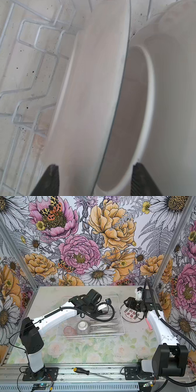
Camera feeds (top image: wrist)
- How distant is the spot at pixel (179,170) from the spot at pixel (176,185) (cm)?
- It's about 0.7 centimeters.
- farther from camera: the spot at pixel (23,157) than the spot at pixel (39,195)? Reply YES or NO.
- YES
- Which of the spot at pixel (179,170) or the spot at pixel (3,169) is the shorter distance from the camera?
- Pretty sure it's the spot at pixel (179,170).
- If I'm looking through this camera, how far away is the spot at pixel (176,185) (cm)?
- About 10.4 centimeters from the camera.
